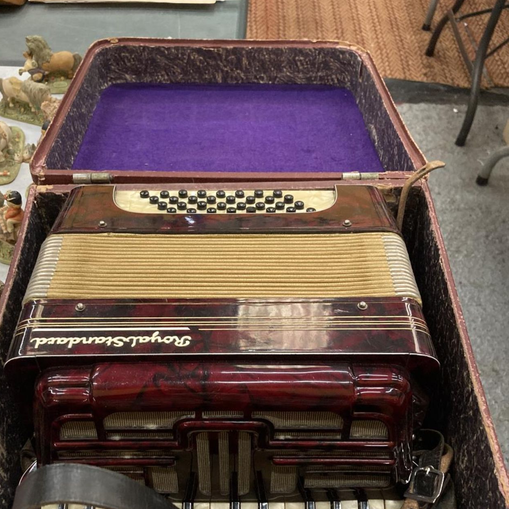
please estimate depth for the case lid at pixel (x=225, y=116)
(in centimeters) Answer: That's 99.0 centimeters.
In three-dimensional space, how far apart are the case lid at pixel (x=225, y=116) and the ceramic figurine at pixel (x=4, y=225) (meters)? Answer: Roughly 0.303 meters.
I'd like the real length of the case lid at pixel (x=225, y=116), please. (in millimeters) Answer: Around 396 millimeters long.
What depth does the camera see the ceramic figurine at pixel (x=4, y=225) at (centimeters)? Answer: Estimated at 84.4 centimeters.
